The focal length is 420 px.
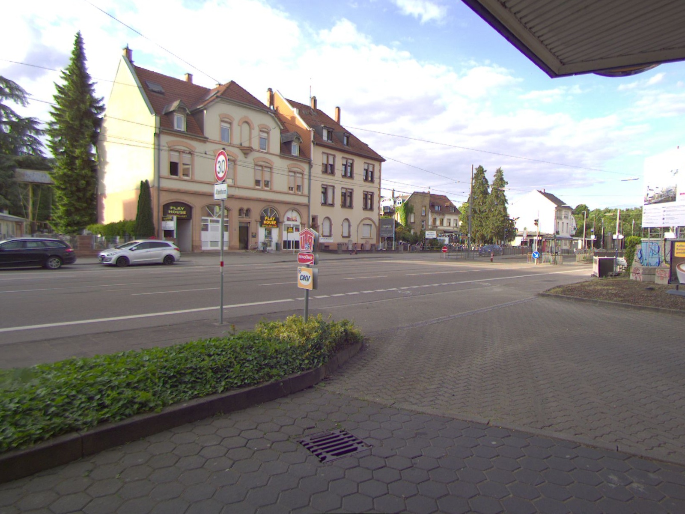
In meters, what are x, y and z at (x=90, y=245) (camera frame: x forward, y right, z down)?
(27.53, -15.95, -0.71)

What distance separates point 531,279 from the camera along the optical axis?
61.8 feet

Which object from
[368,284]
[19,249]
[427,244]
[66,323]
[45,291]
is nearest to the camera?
[66,323]

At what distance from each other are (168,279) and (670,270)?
16.6 metres

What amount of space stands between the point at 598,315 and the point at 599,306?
1.36m

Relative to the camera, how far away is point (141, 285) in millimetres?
13827

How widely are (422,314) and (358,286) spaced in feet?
18.3

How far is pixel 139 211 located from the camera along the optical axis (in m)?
32.3

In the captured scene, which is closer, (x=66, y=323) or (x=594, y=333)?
(x=594, y=333)

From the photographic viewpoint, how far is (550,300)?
12016mm

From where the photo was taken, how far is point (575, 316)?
9174 millimetres

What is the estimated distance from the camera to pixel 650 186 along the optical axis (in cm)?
1796

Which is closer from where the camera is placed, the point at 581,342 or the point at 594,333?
the point at 581,342

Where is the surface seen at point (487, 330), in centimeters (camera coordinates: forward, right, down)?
(793, 278, 135)

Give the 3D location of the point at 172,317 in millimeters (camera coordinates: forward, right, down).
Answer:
(9404, -3714, 1269)

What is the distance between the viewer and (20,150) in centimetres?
6903

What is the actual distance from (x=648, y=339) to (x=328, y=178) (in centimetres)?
4201

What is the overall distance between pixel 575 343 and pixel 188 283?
12283 millimetres

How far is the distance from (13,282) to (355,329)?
1218 cm

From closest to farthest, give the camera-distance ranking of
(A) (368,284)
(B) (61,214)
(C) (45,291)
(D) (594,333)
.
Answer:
1. (D) (594,333)
2. (C) (45,291)
3. (A) (368,284)
4. (B) (61,214)

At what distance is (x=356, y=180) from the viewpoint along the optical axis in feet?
166

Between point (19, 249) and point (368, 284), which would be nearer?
point (368, 284)

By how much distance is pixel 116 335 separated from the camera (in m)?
7.23
